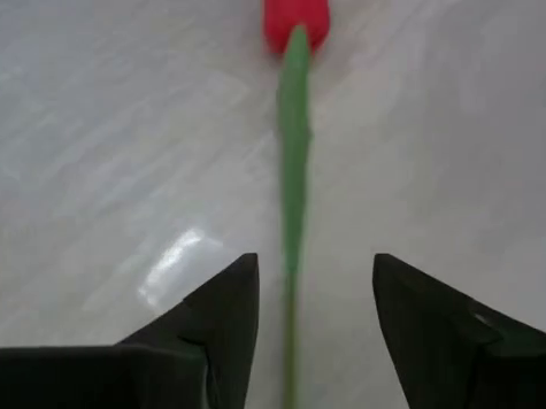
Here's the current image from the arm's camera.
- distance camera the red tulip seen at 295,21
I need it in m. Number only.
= 0.171
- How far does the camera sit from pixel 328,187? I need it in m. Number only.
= 0.175
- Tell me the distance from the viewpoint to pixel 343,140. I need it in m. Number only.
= 0.183
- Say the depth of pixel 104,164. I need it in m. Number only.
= 0.168
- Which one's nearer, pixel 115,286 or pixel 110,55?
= pixel 115,286
